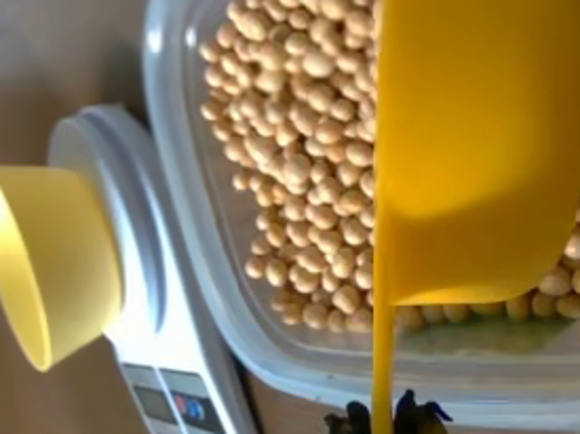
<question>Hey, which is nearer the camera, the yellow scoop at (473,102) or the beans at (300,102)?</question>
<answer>The yellow scoop is the nearer one.</answer>
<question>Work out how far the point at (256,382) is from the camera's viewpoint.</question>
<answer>About 36.9 centimetres from the camera.</answer>
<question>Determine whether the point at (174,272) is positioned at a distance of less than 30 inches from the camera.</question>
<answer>yes</answer>
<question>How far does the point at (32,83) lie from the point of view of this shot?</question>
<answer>It's roughly 58.8 centimetres from the lens.</answer>
